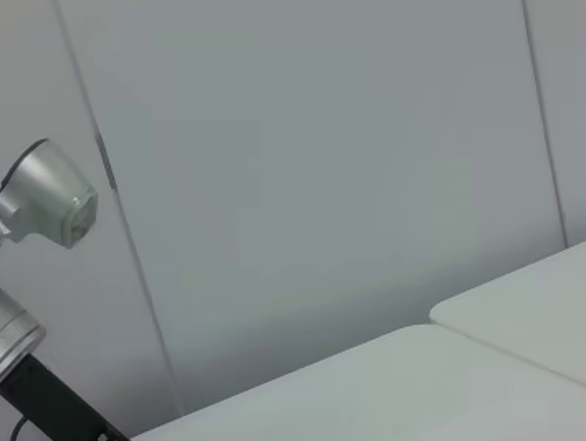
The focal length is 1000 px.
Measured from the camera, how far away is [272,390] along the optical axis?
0.782 meters

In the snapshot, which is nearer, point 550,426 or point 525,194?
point 550,426

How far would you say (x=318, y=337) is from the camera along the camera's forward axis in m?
0.881

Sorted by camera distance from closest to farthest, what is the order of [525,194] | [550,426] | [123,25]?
[550,426] → [123,25] → [525,194]

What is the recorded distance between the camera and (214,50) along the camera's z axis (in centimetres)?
79.9

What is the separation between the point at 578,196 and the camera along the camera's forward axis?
0.947 meters

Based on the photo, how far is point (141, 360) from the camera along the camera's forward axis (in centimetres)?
82.9

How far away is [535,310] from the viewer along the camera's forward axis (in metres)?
0.809

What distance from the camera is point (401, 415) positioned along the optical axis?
2.260ft

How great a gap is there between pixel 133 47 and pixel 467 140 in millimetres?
308

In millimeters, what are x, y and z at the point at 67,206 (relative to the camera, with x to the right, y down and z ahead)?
(-119, -7, 524)

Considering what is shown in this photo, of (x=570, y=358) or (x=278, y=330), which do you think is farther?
(x=278, y=330)

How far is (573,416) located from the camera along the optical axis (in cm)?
63.3

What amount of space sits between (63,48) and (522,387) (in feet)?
1.363

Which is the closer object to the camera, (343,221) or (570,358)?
(570,358)

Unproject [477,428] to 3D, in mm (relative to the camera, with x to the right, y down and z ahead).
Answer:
(118, 133, 645)

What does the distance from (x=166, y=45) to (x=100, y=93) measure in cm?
6.4

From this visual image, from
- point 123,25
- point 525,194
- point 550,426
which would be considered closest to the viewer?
point 550,426

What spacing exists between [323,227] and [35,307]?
25.0 centimetres

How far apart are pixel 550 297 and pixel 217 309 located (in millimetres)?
275

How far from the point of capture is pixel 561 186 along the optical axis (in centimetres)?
93.9

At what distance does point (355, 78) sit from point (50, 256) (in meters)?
0.290

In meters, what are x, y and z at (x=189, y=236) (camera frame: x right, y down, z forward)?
(-0.085, 0.013, 0.823)
